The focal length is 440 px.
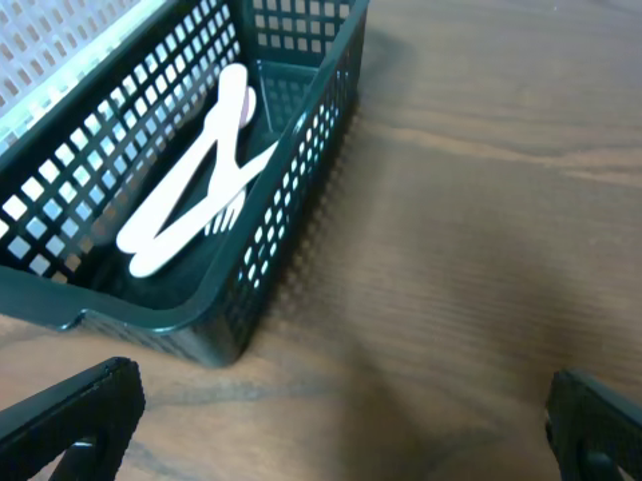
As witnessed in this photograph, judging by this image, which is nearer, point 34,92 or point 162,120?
point 162,120

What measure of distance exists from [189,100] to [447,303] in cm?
23.3

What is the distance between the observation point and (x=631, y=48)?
1.218 feet

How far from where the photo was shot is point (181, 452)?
0.675 ft

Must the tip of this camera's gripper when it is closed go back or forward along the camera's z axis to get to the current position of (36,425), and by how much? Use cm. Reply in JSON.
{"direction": "back", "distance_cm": 2.7}

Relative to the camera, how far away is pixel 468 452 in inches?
7.68

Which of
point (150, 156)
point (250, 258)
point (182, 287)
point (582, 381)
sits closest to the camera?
point (582, 381)

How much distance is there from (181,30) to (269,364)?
0.231m

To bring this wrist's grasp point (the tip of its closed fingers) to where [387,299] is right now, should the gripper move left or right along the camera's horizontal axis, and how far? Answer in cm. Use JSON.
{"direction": "right", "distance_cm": 3.3}

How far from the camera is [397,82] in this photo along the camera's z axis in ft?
1.193

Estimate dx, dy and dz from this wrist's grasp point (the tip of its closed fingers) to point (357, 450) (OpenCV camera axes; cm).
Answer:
(1.3, 6.3, 10.5)

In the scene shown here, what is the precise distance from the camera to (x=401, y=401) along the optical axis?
0.691 ft

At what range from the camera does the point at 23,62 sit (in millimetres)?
323

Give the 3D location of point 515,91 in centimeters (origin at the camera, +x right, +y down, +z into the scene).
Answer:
(16.0, -12.2, 34.6)

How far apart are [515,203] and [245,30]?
25.7 centimetres

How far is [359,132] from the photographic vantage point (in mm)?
329

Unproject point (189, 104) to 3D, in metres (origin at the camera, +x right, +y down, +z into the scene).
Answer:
(-0.097, -0.100, 0.325)

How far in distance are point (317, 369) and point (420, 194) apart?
0.135 metres

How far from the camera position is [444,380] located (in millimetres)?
215

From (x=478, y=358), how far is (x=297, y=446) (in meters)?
0.100

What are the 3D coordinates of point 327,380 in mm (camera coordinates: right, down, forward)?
(3, 71, 220)

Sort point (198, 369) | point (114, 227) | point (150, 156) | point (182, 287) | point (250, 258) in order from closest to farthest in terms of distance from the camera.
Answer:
point (250, 258), point (198, 369), point (182, 287), point (114, 227), point (150, 156)

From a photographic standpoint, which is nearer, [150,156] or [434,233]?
[434,233]

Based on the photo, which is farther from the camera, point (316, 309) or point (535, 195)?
point (535, 195)

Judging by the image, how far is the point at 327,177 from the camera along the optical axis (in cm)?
30.2

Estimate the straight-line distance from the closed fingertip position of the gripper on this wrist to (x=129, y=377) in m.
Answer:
0.045
